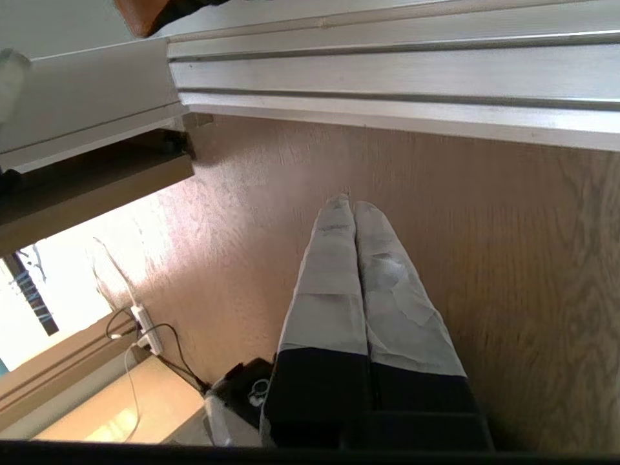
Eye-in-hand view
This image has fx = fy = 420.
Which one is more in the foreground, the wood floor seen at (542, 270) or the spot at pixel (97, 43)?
wood floor seen at (542, 270)
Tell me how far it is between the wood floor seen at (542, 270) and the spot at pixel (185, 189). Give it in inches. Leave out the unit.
27.4
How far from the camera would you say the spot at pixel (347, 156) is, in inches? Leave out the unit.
21.3
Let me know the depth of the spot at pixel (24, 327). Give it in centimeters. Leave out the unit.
364.4
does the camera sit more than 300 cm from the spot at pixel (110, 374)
no
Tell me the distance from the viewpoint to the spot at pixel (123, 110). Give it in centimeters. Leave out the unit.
56.6
